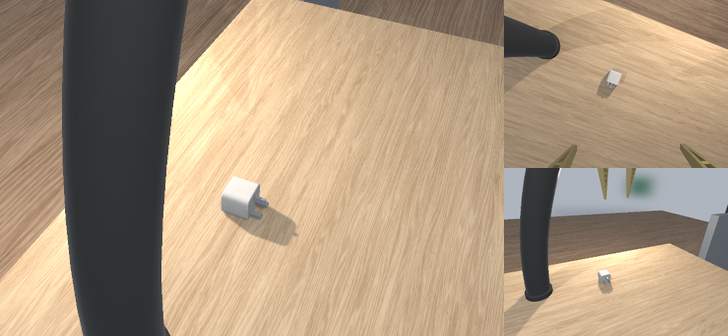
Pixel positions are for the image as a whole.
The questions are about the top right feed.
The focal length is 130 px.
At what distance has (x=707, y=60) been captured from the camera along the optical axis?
17.23 inches

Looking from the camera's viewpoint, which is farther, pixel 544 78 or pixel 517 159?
pixel 517 159

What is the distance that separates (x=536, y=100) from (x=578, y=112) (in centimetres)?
15.6

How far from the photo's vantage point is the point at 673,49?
433 mm

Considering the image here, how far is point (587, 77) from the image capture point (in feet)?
1.48

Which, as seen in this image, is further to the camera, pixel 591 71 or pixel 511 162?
pixel 511 162

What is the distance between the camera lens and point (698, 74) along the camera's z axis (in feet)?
1.46

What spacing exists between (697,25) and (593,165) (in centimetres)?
120.2

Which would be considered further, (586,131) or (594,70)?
(586,131)

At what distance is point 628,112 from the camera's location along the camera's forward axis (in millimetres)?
469

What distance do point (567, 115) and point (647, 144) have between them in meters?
0.31

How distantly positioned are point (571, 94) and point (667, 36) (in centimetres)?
37.4

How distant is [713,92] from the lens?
17.88 inches

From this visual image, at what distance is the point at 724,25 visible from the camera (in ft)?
3.44

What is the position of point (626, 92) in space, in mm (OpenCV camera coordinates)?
(36, 29, 458)

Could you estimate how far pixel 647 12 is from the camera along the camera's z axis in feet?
3.41

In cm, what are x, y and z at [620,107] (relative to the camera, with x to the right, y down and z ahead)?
(1.5, 8.4, 46.6)

